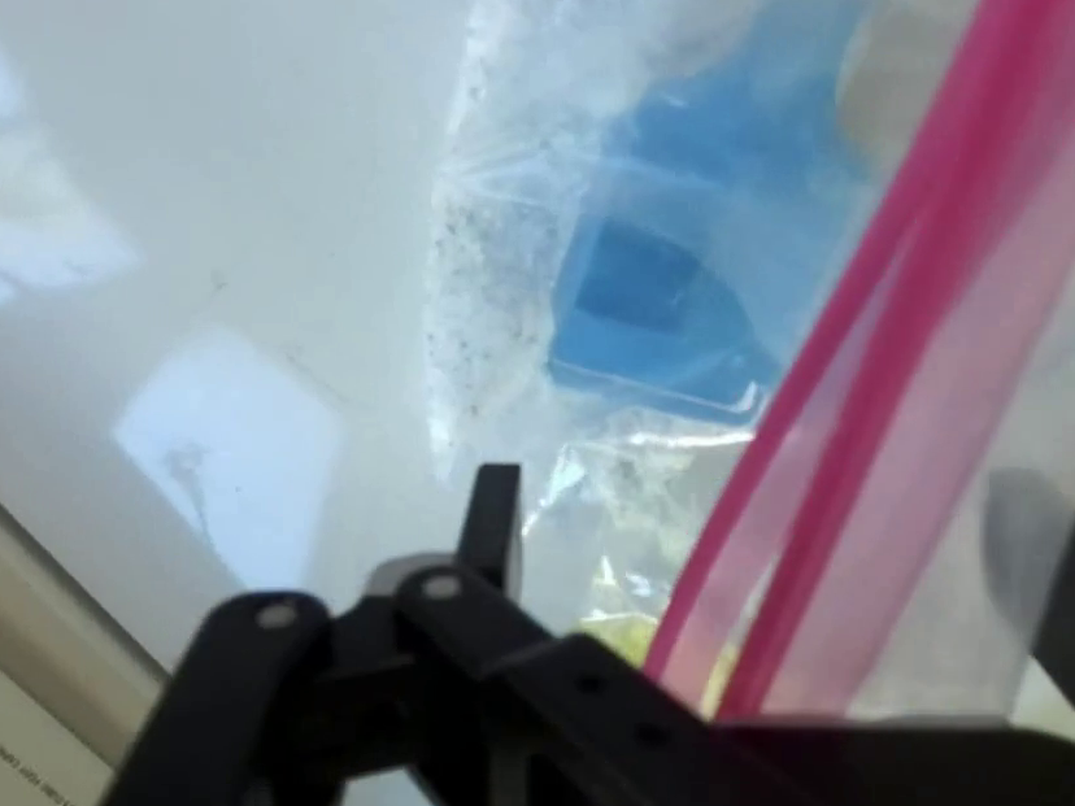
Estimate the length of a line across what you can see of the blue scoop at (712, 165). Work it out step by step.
Actual size ≈ 8.1 cm
Endpoints: (610, 132), (851, 212)
Apparent size = √((851 − 610)² + (212 − 132)²) = 254 px
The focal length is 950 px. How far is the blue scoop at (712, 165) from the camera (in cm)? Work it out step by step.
Depth = focal length × actual size / apparent size = 950 × 8.1 / 254 = 30.3 cm
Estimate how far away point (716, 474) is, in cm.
34.2
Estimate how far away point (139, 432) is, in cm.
31.7
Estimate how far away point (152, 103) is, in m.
0.270
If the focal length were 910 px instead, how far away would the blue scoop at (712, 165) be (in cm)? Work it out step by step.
Depth = focal length × actual size / apparent size = 910 × 8.1 / 254 = 29.0 cm
